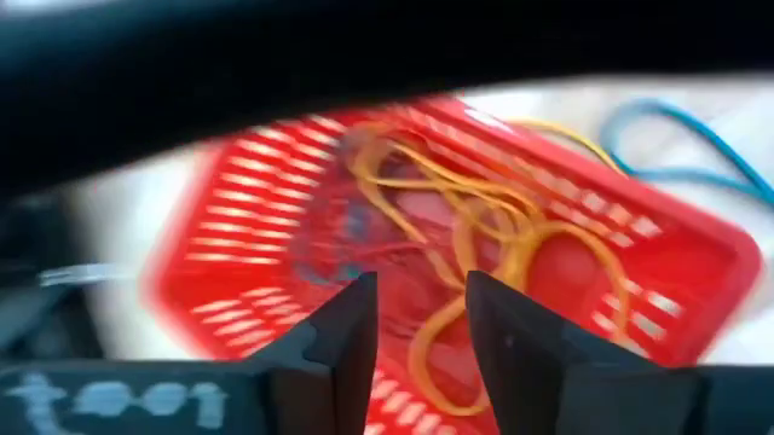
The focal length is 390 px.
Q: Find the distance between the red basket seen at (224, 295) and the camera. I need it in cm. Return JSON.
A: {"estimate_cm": 16.3}
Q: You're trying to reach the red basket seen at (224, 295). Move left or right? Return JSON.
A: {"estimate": "left"}
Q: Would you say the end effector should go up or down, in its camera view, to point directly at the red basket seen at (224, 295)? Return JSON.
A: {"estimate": "down"}
